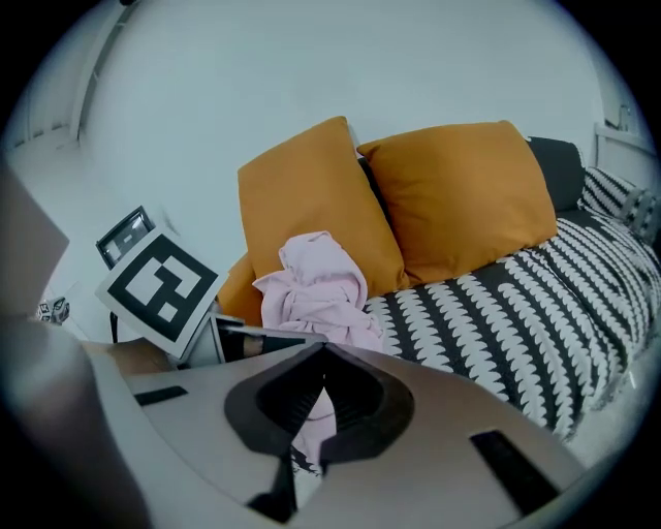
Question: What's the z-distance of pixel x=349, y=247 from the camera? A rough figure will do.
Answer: 28 centimetres

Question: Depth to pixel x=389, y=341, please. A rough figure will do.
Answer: 23 centimetres

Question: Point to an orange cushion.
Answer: x=310, y=196

